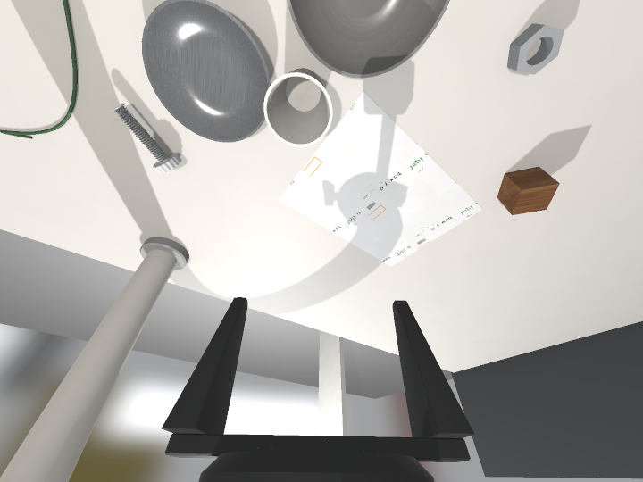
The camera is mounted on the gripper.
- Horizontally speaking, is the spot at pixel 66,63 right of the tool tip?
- Nope
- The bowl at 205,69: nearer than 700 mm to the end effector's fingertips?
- Yep
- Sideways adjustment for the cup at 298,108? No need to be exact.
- 3 cm left
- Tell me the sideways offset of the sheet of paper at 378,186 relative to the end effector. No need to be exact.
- 9 cm right
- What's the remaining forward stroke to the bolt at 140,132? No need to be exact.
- 25 cm
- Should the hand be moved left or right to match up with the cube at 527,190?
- Right
